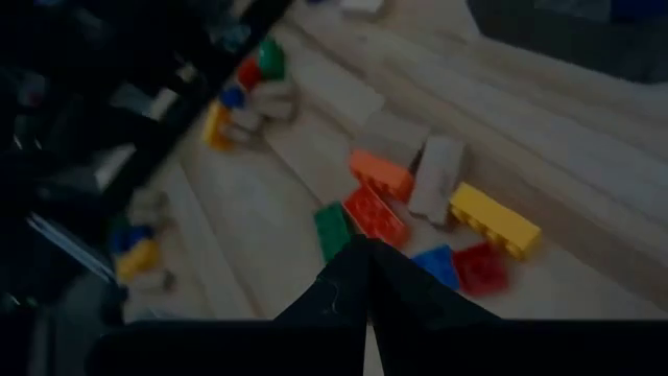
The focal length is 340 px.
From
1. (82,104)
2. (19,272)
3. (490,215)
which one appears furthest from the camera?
(19,272)

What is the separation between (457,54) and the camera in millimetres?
354

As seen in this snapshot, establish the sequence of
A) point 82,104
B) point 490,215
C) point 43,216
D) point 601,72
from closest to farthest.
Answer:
point 490,215 → point 601,72 → point 82,104 → point 43,216

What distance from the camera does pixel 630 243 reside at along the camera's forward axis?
0.226 metres

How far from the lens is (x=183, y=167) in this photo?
1.838ft

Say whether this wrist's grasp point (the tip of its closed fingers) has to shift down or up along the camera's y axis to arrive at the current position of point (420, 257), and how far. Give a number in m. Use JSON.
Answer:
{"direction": "down", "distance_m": 0.036}

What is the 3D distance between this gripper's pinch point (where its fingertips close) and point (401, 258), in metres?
0.024

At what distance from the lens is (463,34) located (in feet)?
1.180

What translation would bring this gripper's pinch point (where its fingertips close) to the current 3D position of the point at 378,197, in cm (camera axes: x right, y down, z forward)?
(2.7, -1.2, 20.5)

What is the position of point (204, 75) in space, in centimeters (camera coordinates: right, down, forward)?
(-22.7, -19.5, 57.3)

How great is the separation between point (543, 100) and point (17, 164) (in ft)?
2.328

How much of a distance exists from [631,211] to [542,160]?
68 mm

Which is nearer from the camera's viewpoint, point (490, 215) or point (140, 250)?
point (490, 215)

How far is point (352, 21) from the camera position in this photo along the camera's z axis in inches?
18.36

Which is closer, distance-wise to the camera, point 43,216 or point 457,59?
point 457,59

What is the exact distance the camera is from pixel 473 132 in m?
0.314

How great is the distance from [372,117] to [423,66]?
3.22 inches

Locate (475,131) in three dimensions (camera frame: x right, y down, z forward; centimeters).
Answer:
(12.8, -5.5, 31.3)

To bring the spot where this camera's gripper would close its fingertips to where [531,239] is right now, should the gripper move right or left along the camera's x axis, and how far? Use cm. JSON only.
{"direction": "right", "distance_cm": 12.2}

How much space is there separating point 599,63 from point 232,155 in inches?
17.13

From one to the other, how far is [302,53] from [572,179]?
1.273ft

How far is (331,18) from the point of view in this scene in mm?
495

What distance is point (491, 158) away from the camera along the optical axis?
0.296m

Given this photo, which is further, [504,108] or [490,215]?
[504,108]

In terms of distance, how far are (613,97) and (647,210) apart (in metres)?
0.094

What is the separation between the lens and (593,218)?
0.241 meters

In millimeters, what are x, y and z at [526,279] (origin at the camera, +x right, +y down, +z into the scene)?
(141, 66, 250)
